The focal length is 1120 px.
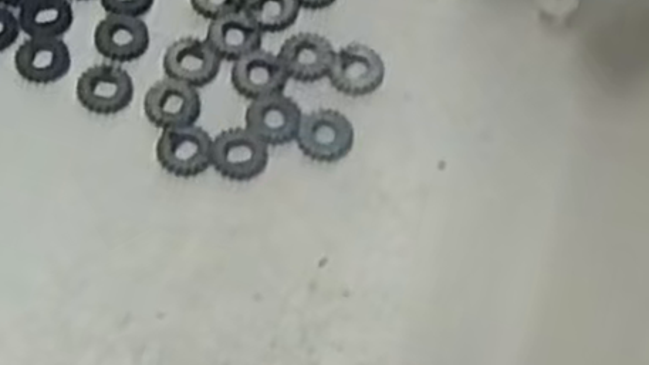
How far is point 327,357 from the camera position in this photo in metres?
0.197

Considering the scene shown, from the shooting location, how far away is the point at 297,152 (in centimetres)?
21.4

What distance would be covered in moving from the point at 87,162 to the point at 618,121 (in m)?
0.102

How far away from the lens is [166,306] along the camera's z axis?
0.655 feet

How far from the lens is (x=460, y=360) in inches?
7.79

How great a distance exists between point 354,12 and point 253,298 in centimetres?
6.4

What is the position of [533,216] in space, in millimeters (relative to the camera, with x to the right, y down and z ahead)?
(38, 6, 211)

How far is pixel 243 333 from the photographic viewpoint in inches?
7.82

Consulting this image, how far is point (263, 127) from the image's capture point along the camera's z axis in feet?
0.706

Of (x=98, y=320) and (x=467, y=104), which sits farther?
(x=467, y=104)

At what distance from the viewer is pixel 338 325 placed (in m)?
0.199

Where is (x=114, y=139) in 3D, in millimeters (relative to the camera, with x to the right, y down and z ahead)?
(-40, -8, 212)

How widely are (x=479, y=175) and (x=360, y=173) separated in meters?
0.022

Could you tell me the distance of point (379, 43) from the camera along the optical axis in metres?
0.225

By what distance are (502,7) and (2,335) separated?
0.384 feet

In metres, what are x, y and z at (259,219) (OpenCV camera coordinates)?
(-0.012, 0.007, 0.208)

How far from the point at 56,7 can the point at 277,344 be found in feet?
0.271

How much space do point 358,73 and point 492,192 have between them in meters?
0.035

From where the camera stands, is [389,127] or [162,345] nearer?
[162,345]

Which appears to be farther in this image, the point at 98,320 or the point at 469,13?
the point at 469,13

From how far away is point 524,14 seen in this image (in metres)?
0.227
